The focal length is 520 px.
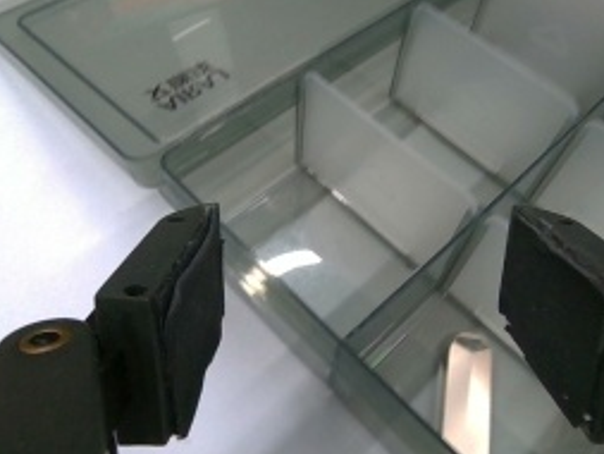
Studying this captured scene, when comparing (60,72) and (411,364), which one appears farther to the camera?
(60,72)

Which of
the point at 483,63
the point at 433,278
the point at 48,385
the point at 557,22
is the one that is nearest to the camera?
the point at 48,385

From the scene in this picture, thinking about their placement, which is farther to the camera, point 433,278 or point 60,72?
point 60,72

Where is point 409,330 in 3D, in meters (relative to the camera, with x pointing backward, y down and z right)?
(-0.150, 0.031, 0.032)

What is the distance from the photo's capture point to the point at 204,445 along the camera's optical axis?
0.13m

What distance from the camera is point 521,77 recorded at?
15.1 centimetres

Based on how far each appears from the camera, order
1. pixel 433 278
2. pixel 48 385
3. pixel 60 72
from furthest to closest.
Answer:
pixel 60 72 > pixel 433 278 > pixel 48 385

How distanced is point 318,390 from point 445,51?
0.11 m

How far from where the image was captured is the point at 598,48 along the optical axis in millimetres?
174

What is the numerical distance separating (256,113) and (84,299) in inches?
2.93

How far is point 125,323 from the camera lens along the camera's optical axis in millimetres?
74

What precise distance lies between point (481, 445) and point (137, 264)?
10.1cm

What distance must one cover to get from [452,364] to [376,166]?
0.06 m

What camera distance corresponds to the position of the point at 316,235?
168 mm

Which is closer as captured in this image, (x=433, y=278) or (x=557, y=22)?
(x=433, y=278)

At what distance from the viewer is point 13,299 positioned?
0.509 ft

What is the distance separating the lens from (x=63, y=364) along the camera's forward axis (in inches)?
2.64

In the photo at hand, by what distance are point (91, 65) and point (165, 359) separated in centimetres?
16.5

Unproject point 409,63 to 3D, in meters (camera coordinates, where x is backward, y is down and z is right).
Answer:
(-0.180, -0.057, 0.038)

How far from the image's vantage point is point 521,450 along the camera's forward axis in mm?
133

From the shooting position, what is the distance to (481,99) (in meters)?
0.17

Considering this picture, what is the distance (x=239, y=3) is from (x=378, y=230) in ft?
0.42

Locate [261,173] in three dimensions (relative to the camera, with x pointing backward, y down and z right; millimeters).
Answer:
(-179, -18, -14)
